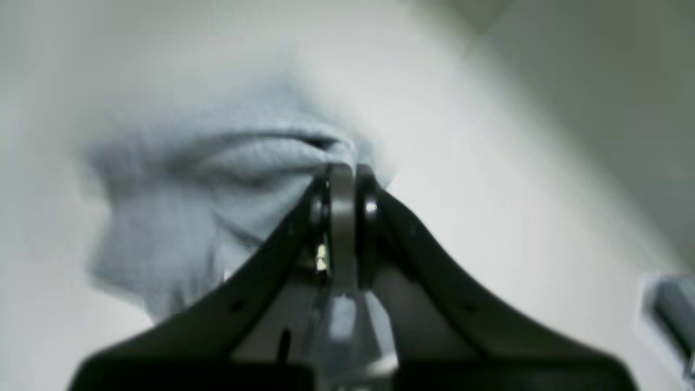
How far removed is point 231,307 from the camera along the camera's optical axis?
57mm

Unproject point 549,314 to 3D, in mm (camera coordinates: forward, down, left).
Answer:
(325, 130, -220)

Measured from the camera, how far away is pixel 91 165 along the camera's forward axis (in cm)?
24.2

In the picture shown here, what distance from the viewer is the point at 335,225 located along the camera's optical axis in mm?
94

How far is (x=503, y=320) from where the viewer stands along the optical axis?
53mm

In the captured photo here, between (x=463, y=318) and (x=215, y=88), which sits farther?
(x=215, y=88)

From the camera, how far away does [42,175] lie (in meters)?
0.229

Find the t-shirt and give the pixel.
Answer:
(216,179)

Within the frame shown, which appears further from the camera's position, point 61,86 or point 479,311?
point 61,86

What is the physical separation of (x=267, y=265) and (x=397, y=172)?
0.856ft

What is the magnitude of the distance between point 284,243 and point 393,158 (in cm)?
25.7

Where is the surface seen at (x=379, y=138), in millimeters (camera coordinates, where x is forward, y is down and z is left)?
(321, -62, -33)

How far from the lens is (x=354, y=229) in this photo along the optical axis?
9.5 cm

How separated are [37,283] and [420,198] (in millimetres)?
326

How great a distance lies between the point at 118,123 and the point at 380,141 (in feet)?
0.789

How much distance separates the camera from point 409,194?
316 mm

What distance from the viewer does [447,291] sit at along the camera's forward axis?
6.1 cm

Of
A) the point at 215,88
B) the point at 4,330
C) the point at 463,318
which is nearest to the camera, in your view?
the point at 463,318
